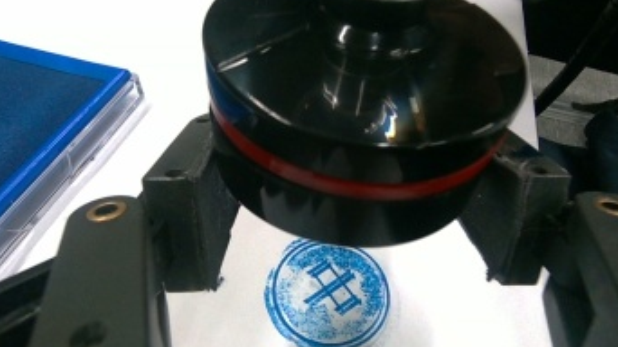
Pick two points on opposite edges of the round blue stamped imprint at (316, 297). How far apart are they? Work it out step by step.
Physical span ≈ 4.2 cm
Edges: (267, 289), (388, 309)
Span in the image = √((388 − 267)² + (309 − 289)²) = 123 px
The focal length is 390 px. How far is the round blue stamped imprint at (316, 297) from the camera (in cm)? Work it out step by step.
Depth = focal length × physical span / span in the image = 390 × 4.2 / 123 = 13.3 cm
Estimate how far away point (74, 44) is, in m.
0.216
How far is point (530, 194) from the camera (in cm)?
7.2
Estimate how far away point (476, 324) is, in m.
0.133
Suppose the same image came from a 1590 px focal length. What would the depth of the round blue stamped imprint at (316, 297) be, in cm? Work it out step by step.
Depth = focal length × physical span / span in the image = 1590 × 4.2 / 123 = 54.3 cm
